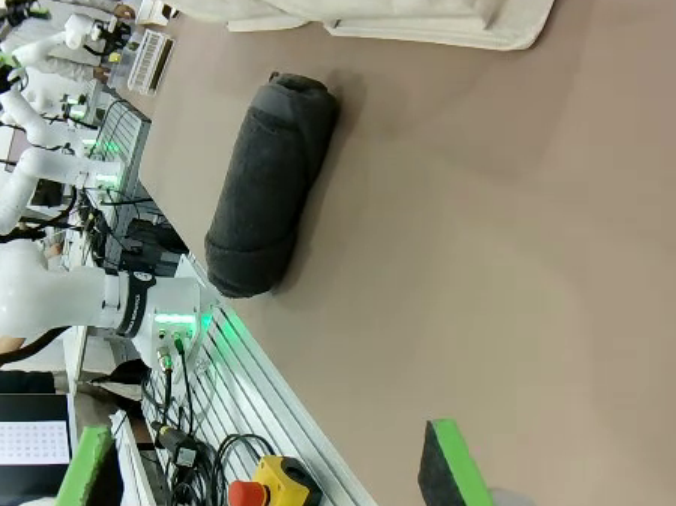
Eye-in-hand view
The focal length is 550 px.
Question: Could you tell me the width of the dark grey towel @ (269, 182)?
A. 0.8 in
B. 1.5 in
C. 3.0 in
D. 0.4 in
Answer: C.

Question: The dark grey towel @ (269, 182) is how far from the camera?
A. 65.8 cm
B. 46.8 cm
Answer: B.

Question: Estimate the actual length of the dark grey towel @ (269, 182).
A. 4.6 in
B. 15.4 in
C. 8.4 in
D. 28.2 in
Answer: C.

